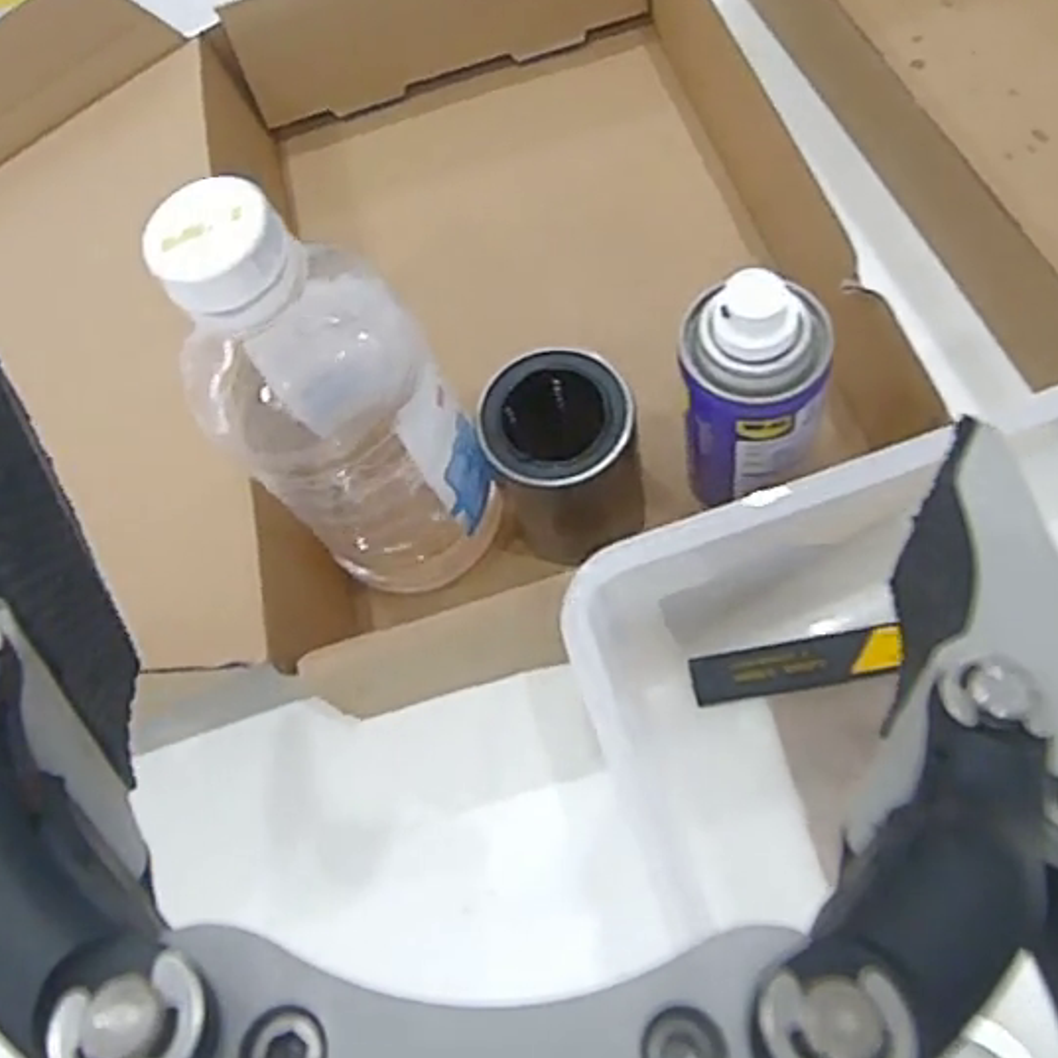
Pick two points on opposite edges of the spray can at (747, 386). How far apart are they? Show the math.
True size ≈ 4.0 cm
Opposite edges: (686, 391), (830, 381)
Apparent size = √((830 − 686)² + (391 − 381)²) = 144 px
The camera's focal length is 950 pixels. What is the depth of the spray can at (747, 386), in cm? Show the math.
Depth = focal length × true size / apparent size = 950 × 4.0 / 144 = 26.4 cm
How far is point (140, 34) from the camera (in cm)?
43.6
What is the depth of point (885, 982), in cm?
6.1
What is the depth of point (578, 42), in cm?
47.6
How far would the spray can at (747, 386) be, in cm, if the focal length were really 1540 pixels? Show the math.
Depth = focal length × true size / apparent size = 1540 × 4.0 / 144 = 42.8 cm
